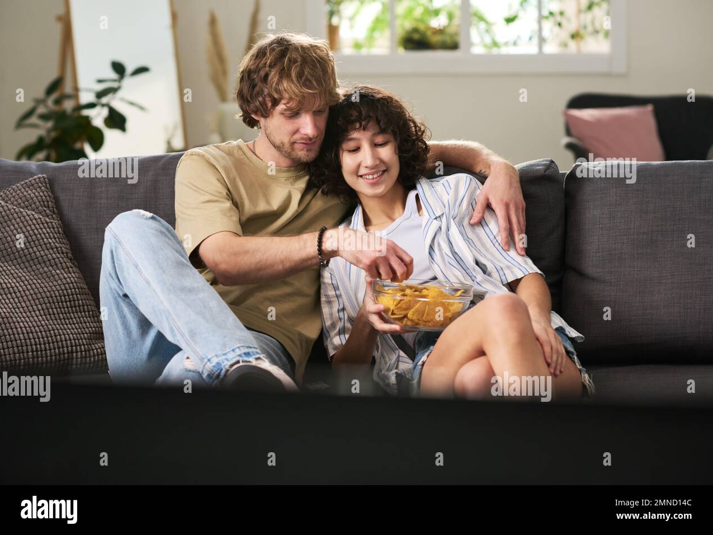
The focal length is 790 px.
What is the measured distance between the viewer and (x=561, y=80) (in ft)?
16.2

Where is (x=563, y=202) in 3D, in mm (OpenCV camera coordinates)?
(501, -156, 1910)

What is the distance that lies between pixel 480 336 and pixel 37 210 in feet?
3.81

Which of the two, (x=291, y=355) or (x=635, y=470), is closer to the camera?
(x=635, y=470)

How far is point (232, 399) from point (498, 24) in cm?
452

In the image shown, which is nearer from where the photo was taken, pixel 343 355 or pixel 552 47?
pixel 343 355

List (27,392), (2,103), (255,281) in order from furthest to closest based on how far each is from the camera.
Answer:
(2,103)
(255,281)
(27,392)

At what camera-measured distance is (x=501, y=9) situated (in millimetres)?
5008

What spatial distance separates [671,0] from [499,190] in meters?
3.87

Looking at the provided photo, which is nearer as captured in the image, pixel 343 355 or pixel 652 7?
pixel 343 355

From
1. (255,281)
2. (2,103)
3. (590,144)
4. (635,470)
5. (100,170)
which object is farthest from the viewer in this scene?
(2,103)

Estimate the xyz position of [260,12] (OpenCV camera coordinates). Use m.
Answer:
(-0.61, -1.62, 5.00)

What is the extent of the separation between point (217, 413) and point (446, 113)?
168 inches

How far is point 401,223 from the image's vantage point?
5.83 ft

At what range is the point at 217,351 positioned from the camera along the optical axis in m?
1.33

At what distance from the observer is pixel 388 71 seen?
16.5 feet

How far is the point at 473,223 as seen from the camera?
5.73ft

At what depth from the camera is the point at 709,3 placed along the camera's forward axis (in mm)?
4907

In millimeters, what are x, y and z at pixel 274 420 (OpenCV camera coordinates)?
(-96, 180, 927)

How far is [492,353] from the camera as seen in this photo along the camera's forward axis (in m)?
1.34

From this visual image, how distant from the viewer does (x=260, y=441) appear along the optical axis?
0.95m

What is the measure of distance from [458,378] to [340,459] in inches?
19.3

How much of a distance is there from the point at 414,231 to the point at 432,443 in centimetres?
88
